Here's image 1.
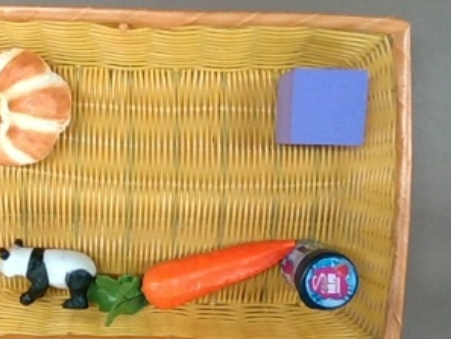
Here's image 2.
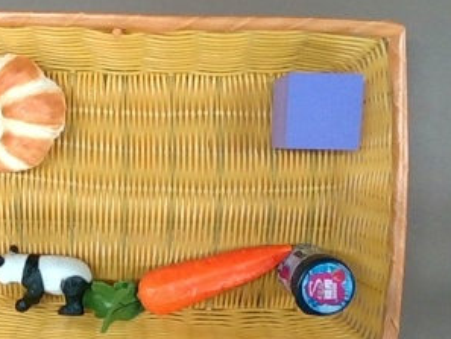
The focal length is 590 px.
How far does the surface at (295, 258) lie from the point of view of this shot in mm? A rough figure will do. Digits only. 512
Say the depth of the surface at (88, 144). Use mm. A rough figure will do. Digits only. 529
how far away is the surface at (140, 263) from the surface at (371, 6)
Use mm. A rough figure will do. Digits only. 313
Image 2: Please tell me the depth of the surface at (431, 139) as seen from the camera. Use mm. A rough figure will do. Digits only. 573
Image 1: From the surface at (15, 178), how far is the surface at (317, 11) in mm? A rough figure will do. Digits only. 314
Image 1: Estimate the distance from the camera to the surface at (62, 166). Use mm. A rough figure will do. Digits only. 529
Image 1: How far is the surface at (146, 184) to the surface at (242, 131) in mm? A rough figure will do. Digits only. 100
